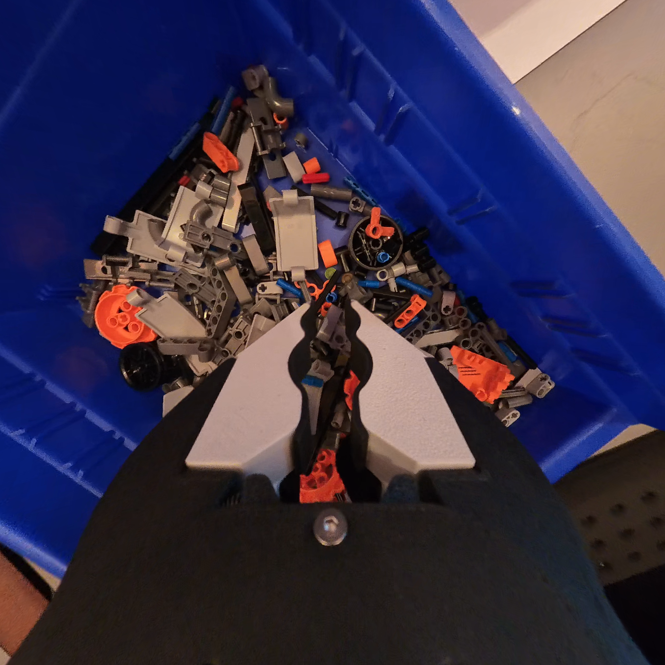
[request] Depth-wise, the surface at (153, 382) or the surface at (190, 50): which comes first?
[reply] the surface at (190, 50)
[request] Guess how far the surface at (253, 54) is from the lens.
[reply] 14.1 centimetres
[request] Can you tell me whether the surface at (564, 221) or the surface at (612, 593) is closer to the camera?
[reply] the surface at (564, 221)
